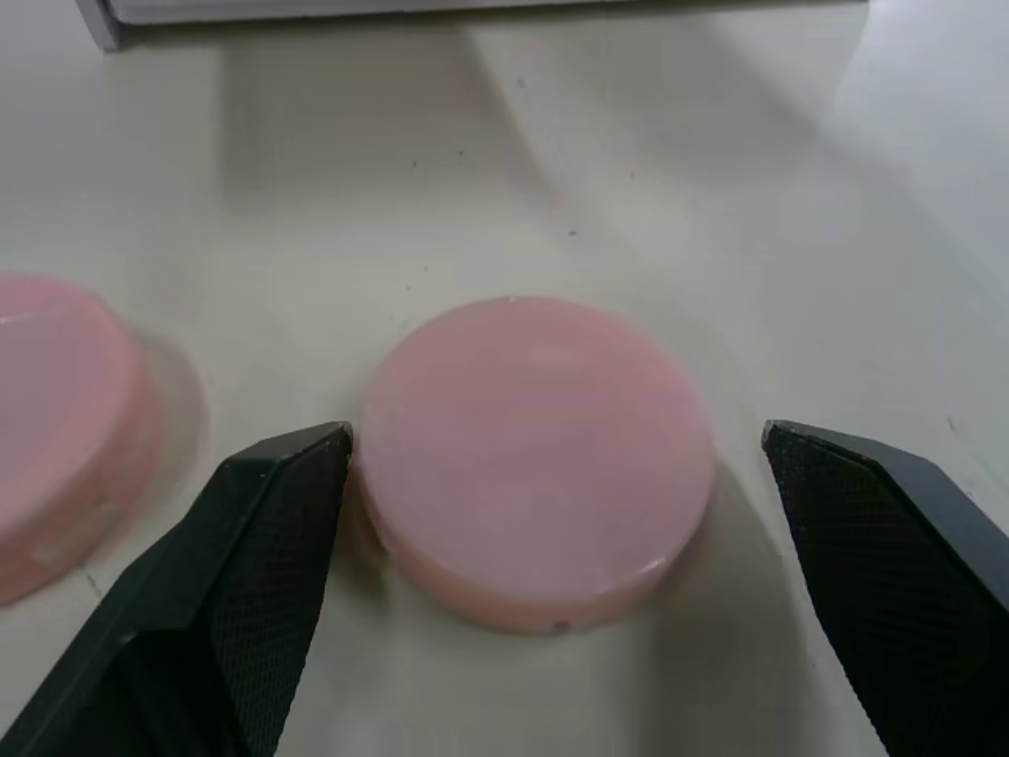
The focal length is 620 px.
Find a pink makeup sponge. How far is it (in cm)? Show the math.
Pixel: (533, 461)
Edges: (380, 367), (677, 553)
Span in pixels = √((677 − 380)² + (553 − 367)²) = 350 px
Real span ≈ 5.3 cm
Distance = focal length × real span / span in pixels = 620 × 5.3 / 350 = 9.4 cm
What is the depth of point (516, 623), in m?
0.087
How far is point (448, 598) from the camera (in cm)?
8.7
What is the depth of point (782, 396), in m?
0.114
